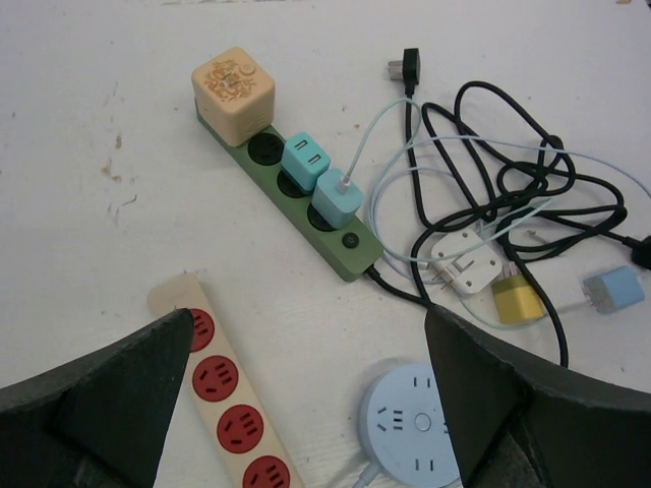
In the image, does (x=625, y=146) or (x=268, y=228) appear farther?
(x=625, y=146)

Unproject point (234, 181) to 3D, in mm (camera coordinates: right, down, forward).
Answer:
(-101, -68, 409)

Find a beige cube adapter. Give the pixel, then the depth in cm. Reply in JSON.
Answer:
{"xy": [234, 94], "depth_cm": 33.8}

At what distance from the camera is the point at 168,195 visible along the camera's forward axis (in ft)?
1.286

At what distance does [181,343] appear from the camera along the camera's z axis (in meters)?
0.135

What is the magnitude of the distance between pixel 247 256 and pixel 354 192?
0.124 meters

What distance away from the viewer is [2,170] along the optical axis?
37.1cm

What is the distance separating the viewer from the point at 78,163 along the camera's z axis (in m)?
0.386

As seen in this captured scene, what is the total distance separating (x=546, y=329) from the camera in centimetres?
42.2

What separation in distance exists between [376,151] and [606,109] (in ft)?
1.140

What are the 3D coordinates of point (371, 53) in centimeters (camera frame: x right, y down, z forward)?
(5.0, -24.3, 49.3)

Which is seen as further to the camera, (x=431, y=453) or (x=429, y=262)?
(x=429, y=262)

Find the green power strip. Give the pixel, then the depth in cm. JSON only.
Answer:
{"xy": [358, 254], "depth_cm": 37.9}

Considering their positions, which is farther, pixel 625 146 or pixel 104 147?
pixel 625 146

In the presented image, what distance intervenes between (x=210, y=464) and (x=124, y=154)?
30.3cm

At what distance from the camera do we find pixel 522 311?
1.255 feet

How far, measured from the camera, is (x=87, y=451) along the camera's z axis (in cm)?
8.2

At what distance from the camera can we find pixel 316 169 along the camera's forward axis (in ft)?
1.133

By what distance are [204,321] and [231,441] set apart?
98 millimetres

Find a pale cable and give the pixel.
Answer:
[365, 136]

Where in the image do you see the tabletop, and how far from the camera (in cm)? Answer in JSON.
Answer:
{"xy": [81, 122], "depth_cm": 39.9}
